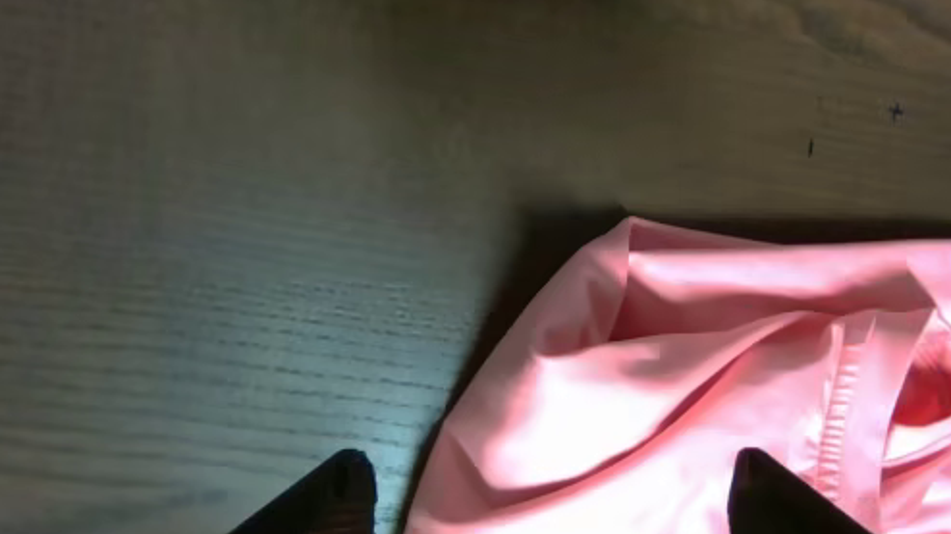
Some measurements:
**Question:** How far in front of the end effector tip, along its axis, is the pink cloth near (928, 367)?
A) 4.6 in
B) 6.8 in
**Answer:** A) 4.6 in

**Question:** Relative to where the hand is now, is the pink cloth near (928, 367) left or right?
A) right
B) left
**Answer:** A) right

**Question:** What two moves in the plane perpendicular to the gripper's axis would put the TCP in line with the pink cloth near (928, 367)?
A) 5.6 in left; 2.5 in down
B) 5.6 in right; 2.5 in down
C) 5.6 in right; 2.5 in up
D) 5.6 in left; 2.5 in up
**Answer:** B) 5.6 in right; 2.5 in down

